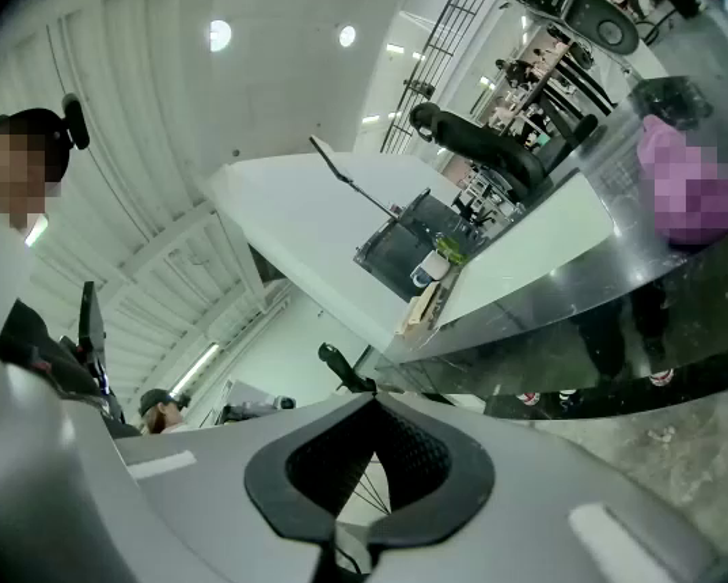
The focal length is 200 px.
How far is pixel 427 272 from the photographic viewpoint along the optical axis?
786 mm

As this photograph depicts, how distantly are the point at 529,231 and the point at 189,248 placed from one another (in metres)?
2.77

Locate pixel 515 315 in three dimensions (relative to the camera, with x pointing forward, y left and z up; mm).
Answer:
(232, -200, -33)

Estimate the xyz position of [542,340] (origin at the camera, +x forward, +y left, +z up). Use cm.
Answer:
(17.7, -19.5, -5.4)

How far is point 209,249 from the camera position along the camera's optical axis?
7.130ft

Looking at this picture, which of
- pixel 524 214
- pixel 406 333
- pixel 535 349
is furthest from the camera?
pixel 406 333

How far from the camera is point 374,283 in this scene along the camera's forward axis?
1317 millimetres

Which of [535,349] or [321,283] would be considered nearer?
[535,349]

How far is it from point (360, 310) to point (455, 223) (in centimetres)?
158.9

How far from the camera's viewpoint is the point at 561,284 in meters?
0.18

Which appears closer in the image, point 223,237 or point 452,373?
point 452,373

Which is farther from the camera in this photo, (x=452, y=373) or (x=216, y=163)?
(x=216, y=163)

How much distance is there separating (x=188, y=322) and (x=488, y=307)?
3542 millimetres

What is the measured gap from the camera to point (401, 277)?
5.118ft

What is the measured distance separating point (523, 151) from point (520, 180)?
16.8 cm

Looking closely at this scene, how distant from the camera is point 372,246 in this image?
158.3cm

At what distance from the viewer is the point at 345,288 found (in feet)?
4.10

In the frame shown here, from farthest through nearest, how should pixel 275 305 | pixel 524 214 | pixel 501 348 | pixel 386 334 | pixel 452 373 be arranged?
pixel 275 305 > pixel 386 334 > pixel 524 214 > pixel 452 373 > pixel 501 348

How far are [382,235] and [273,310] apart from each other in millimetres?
3277

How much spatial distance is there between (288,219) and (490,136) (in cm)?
129.4

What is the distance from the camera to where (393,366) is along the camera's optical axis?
560mm

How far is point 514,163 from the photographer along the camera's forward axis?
754mm

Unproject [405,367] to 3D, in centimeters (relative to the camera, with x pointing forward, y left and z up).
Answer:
(49.1, -10.3, -19.1)
